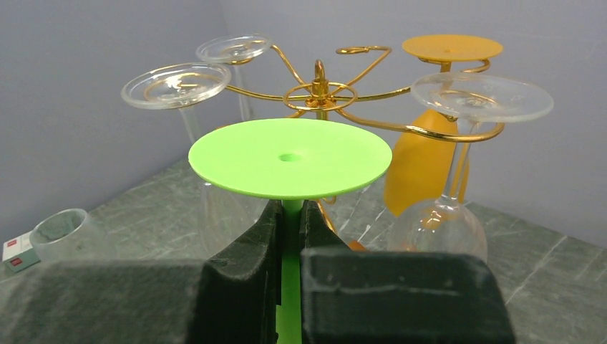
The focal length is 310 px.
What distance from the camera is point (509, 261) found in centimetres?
47.2

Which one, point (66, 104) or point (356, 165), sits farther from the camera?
point (66, 104)

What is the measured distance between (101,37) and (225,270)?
0.702 m

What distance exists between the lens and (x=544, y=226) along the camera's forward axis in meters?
0.521

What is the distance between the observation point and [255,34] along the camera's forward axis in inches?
29.13

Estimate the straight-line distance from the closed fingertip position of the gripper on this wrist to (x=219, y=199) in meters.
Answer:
0.132

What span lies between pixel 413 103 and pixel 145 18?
57.0 cm

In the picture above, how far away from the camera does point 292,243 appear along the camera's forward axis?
4.63 inches

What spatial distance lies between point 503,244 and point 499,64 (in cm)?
28.1

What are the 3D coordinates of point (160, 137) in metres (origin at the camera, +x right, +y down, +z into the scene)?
(-0.359, -0.081, 0.748)

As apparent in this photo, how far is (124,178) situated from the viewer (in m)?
0.706

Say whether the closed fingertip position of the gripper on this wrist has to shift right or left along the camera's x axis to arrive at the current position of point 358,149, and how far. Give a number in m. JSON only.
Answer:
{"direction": "right", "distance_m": 0.025}

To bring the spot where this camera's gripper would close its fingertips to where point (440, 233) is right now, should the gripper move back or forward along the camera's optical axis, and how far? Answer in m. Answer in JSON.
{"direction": "forward", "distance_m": 0.066}

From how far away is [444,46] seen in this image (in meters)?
0.250

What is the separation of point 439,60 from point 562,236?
457 millimetres

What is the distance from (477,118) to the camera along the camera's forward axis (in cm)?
15.5

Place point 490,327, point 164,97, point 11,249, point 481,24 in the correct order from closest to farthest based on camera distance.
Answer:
1. point 490,327
2. point 164,97
3. point 481,24
4. point 11,249

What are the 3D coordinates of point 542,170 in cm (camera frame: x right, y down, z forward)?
(36.5, -0.1, 48.0)

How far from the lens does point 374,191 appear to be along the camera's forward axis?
630mm

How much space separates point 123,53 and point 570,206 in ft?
2.801

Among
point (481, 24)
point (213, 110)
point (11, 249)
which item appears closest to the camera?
point (481, 24)

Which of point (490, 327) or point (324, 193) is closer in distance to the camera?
point (490, 327)

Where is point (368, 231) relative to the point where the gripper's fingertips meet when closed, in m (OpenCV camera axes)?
(0.110, 0.087, 0.395)

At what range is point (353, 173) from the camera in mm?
102

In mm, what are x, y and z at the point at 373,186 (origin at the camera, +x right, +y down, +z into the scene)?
(133, 33, 642)

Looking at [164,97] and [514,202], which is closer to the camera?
[164,97]

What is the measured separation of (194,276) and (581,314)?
0.544 metres
